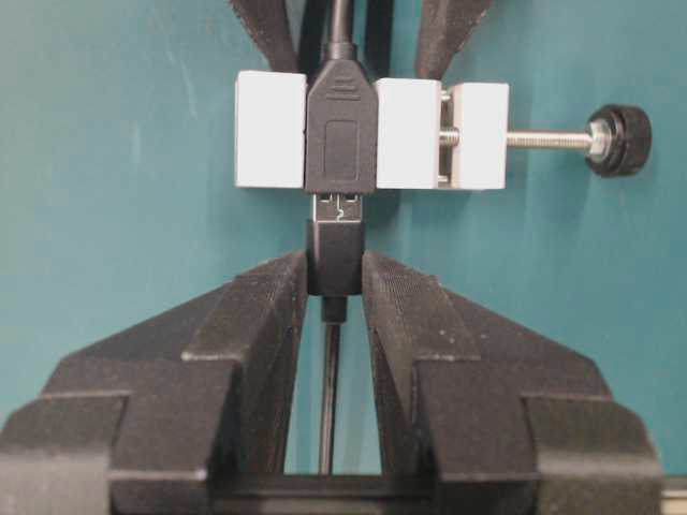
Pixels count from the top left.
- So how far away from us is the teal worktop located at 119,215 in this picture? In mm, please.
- Approximately 169 mm.
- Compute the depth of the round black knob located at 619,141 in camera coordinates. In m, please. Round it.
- About 0.17 m from the camera.
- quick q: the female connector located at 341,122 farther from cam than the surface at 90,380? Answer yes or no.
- yes
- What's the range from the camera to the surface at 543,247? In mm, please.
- Maybe 192 mm.
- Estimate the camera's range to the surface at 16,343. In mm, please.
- The depth is 169 mm.
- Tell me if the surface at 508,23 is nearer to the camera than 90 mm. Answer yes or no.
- no
